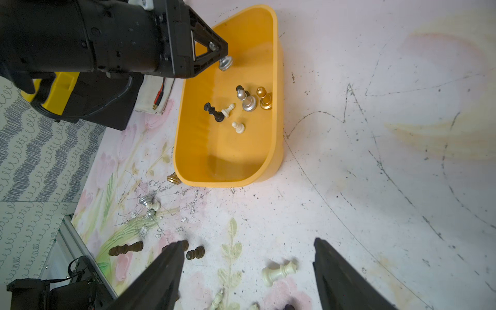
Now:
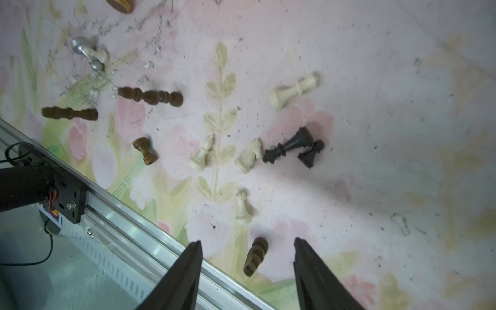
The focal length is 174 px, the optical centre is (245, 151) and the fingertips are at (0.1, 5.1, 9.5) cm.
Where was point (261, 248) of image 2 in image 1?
out of view
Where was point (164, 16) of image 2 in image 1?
[200, 191]
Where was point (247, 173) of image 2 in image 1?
out of view
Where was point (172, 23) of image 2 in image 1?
[204, 196]
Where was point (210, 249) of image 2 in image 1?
out of view
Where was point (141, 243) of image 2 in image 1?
out of view
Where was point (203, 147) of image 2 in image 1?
[214, 301]
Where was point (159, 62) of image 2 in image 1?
[192, 220]
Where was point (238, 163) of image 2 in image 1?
out of view
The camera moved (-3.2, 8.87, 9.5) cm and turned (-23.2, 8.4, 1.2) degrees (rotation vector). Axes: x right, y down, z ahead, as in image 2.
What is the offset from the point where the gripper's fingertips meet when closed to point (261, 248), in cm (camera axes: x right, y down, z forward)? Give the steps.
In image 1: out of view, so can't triangulate
Depth by eye ≈ 17.0 cm
Right of the camera ≈ 1.6 cm
Down from the camera ≈ 8.9 cm
Offset = (right, down, depth) - fingertips = (1.6, 8.9, 17.0) - (0.1, 5.1, 9.5) = (1.5, 3.8, 7.5) cm
Would closing now pinch that exact spot? no
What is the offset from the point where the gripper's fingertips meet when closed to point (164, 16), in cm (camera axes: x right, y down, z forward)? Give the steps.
In image 1: (200, 191)
Lens distortion: small, but non-square pixels can throw off triangulation
Depth by eye ≈ 19.8 cm
Right of the camera ≈ -9.2 cm
Down from the camera ≈ -14.4 cm
Offset = (right, down, depth) - fingertips = (-9.2, -14.4, 19.8) - (0.1, 5.1, 9.5) = (-9.3, -19.5, 10.3) cm
Would closing now pinch that exact spot? no
